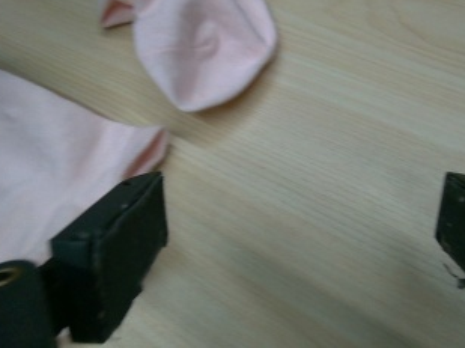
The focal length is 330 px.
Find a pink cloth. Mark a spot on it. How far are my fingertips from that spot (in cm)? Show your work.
Where the fingertips would meet: pixel (297, 186), depth: about 11.2 cm
Pink cloth: pixel (205, 30), depth: about 15.5 cm
Forward = object depth - fingertip depth = 15.5 - 11.2 = 4.3 cm
Right of the fingertips: about -4.0 cm
Down from the fingertips: about -7.1 cm
Distance = sqrt(forward^2 + right^2 + down^2) = sqrt(4.3^2 + (-4.0)^2 + (-7.1)^2) = 9.2 cm
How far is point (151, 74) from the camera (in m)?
0.138
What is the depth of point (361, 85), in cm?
14.8
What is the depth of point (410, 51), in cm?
15.1
